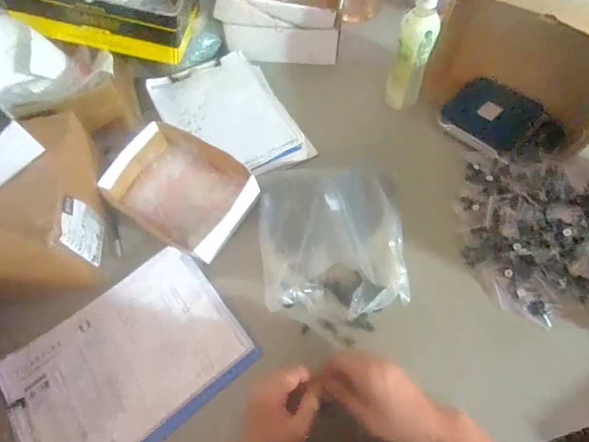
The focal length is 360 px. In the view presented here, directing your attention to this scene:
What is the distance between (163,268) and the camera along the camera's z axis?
22.42 inches

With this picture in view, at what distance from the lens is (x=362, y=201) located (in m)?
0.56

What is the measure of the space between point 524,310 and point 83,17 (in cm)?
84.8

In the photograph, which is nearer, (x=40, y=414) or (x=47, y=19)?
(x=40, y=414)

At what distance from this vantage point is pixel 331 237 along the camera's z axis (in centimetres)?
51.0

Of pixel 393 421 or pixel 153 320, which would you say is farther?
pixel 153 320

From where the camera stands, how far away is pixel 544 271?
1.718 feet

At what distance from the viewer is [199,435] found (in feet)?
1.49

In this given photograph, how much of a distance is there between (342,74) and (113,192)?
528mm

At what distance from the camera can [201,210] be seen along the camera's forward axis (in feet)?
2.02

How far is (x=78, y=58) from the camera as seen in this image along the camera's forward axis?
0.67 metres

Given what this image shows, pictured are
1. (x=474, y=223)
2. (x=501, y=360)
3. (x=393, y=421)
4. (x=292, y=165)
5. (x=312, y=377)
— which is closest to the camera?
(x=393, y=421)

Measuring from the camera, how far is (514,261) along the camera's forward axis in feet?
1.77

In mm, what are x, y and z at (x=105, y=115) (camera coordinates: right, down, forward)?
(-341, -189, 644)

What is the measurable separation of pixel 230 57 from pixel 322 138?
0.28 meters

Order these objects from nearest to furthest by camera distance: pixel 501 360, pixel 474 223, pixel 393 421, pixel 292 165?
1. pixel 393 421
2. pixel 501 360
3. pixel 474 223
4. pixel 292 165

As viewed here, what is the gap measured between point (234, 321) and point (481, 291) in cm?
36.6

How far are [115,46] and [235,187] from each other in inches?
14.48

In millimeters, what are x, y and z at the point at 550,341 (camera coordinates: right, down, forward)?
(346, 163, 503)

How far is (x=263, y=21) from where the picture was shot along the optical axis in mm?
757

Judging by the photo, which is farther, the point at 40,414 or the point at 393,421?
the point at 40,414

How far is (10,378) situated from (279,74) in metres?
0.73

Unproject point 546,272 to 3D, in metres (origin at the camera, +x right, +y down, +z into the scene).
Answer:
(0.356, 0.073, 0.524)
